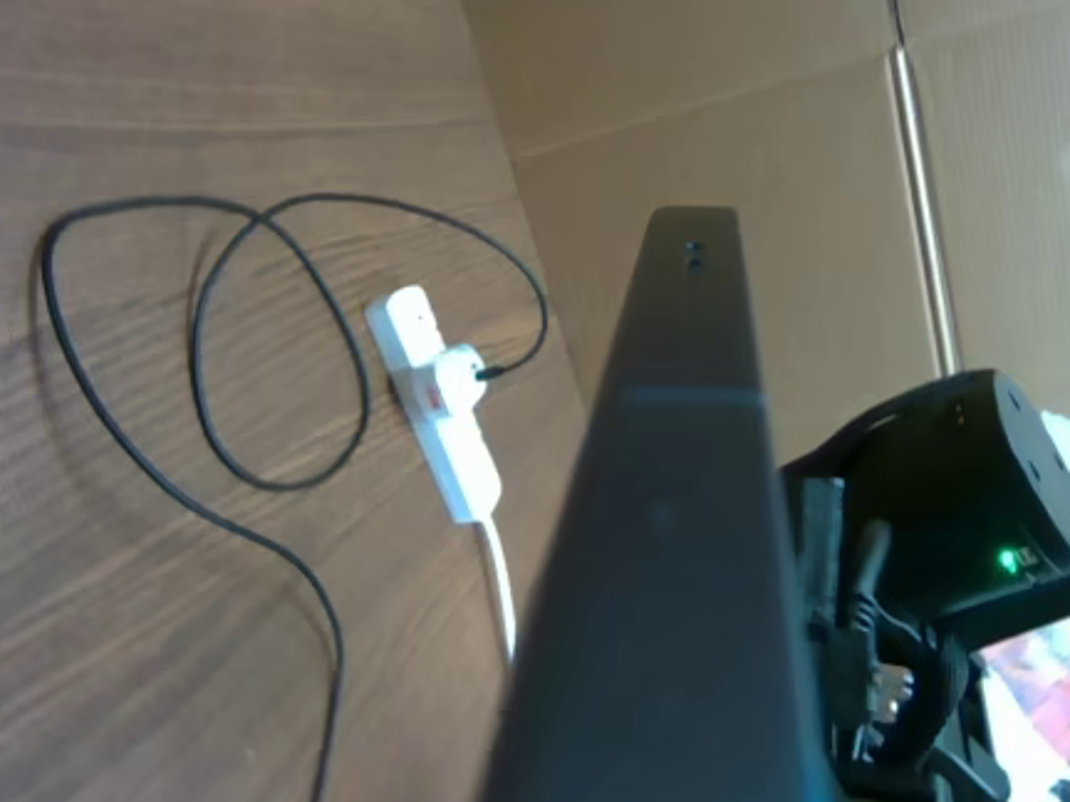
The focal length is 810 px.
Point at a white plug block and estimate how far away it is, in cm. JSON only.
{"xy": [442, 387], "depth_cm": 62.6}
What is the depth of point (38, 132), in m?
0.401
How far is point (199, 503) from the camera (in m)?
0.456
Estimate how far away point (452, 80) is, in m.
0.832
